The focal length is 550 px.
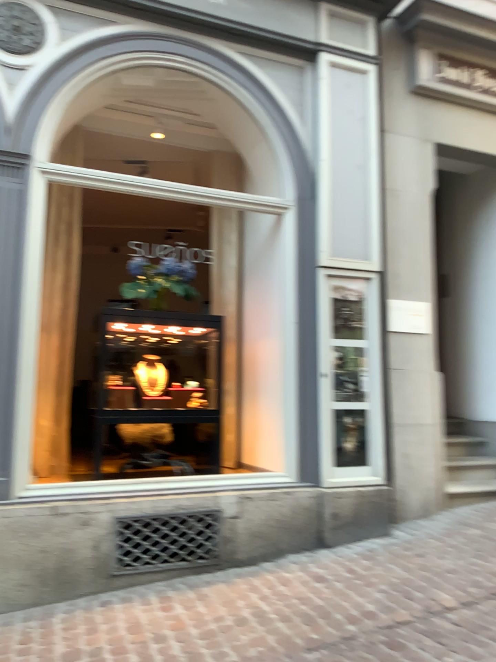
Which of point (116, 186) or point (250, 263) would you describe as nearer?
point (116, 186)

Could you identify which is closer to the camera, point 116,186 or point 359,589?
point 359,589

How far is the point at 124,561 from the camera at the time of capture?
3301 millimetres

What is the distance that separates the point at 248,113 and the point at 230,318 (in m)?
1.58

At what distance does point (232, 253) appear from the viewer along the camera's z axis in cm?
468

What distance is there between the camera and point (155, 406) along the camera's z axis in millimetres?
4133

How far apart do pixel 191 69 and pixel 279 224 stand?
4.12ft

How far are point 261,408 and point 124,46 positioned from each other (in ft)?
9.13

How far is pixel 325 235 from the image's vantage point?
13.5 feet

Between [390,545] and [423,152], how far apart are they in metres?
3.03

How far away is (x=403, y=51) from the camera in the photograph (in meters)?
4.36

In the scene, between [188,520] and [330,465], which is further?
[330,465]

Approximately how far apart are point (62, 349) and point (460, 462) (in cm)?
323

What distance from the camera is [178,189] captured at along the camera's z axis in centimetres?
391

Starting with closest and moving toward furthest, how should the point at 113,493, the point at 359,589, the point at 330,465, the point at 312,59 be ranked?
the point at 359,589 → the point at 113,493 → the point at 330,465 → the point at 312,59

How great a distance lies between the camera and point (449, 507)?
436 centimetres

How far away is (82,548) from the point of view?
322 centimetres

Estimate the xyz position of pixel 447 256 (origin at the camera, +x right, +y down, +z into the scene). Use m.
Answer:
(1.76, -0.60, 4.81)

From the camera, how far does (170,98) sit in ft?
13.5

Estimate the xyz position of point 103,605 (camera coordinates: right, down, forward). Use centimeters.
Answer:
(-79, 155, 301)

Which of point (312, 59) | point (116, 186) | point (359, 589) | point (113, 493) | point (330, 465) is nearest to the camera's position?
point (359, 589)

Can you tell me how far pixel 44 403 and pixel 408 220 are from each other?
3.14m

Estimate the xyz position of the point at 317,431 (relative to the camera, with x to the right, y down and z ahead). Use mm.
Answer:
(511, 779, 3947)
